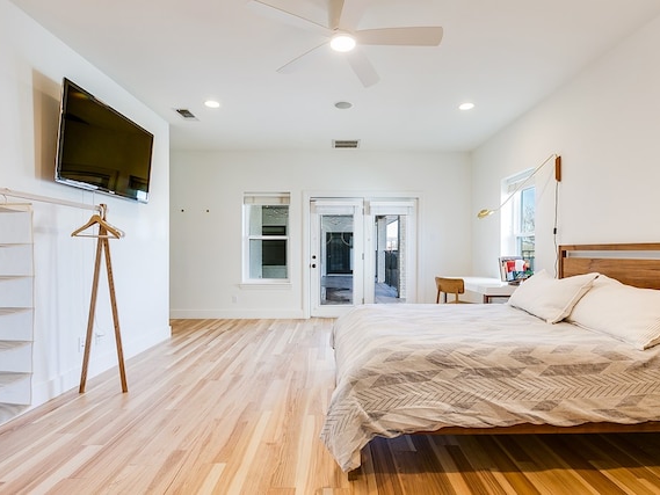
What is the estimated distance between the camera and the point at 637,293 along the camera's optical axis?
203 centimetres

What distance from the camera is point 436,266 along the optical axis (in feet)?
18.1

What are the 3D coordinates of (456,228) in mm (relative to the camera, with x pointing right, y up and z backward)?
(2021, 295, -5516)

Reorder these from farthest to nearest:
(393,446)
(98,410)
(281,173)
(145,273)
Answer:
(281,173), (145,273), (98,410), (393,446)

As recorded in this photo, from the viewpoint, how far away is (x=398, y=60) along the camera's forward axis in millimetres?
2821

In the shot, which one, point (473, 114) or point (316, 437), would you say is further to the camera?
point (473, 114)

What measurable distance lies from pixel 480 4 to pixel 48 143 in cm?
313

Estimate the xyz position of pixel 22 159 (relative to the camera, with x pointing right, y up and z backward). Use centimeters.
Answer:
(-207, 59, -242)

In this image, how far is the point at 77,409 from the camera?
8.03ft

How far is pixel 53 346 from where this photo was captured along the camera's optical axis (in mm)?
2658

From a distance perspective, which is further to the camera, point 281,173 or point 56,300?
point 281,173

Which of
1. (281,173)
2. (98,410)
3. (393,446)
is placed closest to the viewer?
(393,446)

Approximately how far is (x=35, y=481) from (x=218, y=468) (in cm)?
84

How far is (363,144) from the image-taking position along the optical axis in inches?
202

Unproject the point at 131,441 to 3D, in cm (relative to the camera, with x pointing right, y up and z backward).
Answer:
(-113, -111, -204)

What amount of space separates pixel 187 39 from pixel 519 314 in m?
3.21

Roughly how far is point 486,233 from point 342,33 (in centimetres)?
368

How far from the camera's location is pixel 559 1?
2.11m

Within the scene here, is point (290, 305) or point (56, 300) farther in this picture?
point (290, 305)

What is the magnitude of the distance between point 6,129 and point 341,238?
4097mm

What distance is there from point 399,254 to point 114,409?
4328 mm

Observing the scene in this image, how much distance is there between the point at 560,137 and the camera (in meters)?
3.25

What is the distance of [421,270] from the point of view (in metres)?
5.53
